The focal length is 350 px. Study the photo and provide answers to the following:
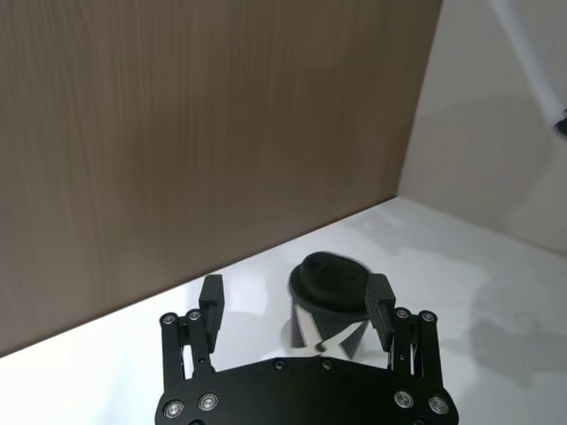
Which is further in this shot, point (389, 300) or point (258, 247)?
point (258, 247)

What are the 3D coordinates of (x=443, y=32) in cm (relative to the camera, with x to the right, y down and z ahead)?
(32.1, -36.4, 68.9)

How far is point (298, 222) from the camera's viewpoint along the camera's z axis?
0.607 meters

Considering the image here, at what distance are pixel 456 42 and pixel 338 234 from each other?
44.5 centimetres

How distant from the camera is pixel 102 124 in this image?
0.317 metres

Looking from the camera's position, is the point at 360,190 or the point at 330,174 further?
the point at 360,190

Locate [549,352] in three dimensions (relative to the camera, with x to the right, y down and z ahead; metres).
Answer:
(0.322, 0.167, 0.416)

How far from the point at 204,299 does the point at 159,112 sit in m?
0.260

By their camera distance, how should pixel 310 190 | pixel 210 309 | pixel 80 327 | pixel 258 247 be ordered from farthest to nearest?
pixel 310 190
pixel 258 247
pixel 80 327
pixel 210 309

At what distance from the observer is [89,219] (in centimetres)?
34.2

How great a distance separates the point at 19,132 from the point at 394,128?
0.652m

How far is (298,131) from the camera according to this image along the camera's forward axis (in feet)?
1.700

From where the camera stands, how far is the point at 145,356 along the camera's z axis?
0.340 meters

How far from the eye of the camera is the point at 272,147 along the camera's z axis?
1.612ft

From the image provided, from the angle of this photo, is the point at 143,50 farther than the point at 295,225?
No

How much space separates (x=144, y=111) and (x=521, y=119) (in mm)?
659

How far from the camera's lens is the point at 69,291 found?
1.166 ft

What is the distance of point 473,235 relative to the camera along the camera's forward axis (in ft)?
2.316

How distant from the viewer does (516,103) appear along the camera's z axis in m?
0.641

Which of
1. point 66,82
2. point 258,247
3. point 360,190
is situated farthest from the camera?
point 360,190

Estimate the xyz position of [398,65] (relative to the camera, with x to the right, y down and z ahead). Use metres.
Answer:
(0.217, -0.279, 0.651)

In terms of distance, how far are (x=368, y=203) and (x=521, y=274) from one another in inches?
12.37

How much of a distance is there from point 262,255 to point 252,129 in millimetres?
193
